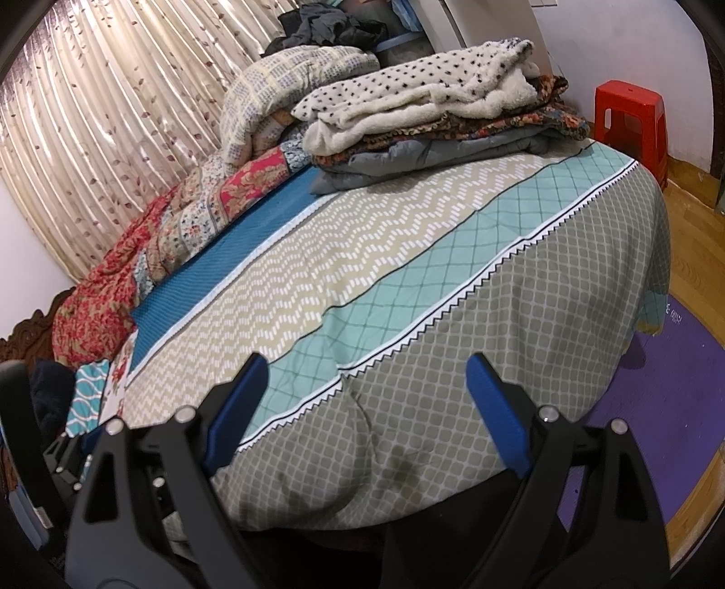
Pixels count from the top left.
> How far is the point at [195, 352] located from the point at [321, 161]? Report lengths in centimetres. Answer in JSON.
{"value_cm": 45.9}
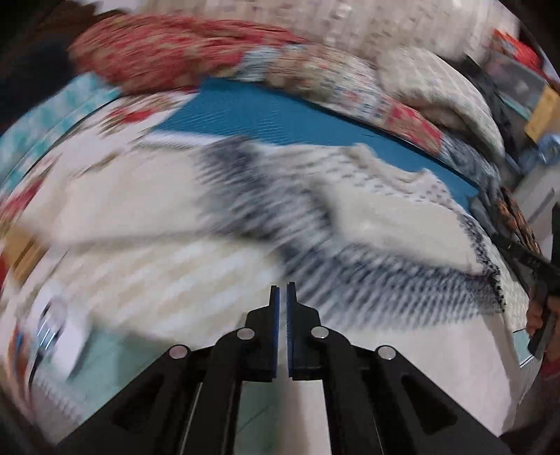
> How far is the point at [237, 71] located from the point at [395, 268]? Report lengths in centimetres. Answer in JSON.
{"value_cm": 64.5}
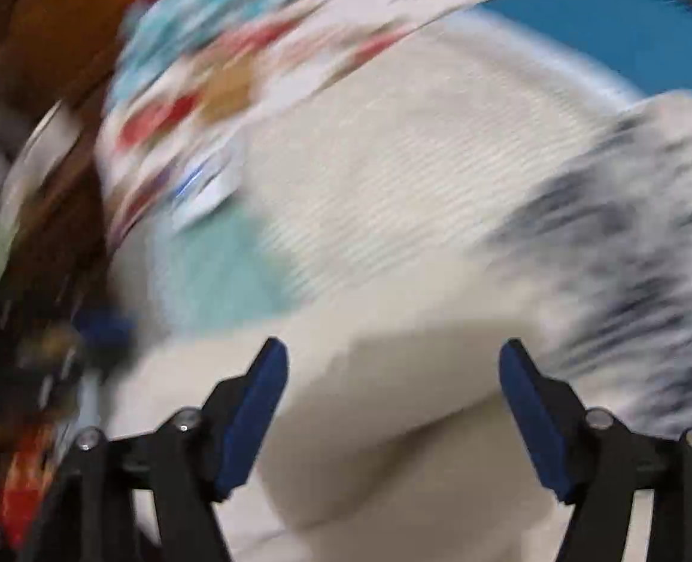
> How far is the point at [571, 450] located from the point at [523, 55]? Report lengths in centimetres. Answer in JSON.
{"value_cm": 39.0}
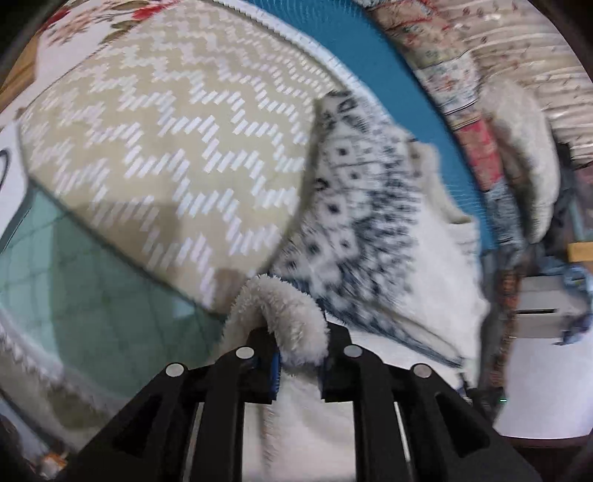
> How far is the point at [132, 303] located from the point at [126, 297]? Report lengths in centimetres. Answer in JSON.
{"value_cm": 0.5}
